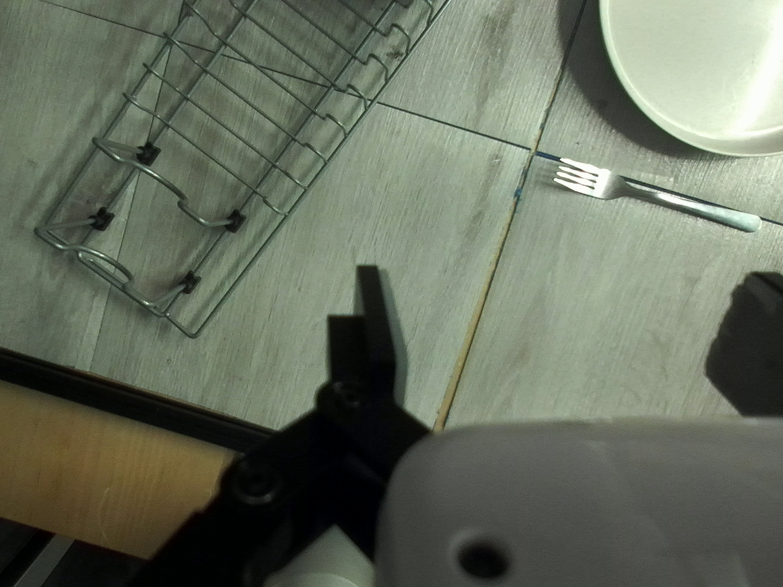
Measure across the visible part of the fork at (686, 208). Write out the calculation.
True size ~ 17.1 cm
Endpoints: (559, 171), (757, 229)
Size in pixels = sqrt((757 - 559)**2 + (229 - 171)**2) = 206 px
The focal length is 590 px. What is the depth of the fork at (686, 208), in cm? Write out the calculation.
Depth = focal length * true size / size in pixels = 590 * 17.1 / 206 = 49.0 cm
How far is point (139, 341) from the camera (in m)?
0.518
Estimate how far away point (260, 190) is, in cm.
49.6
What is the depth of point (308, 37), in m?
0.476
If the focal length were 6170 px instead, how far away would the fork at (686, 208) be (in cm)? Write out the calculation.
Depth = focal length * true size / size in pixels = 6170 * 17.1 / 206 = 512.2 cm
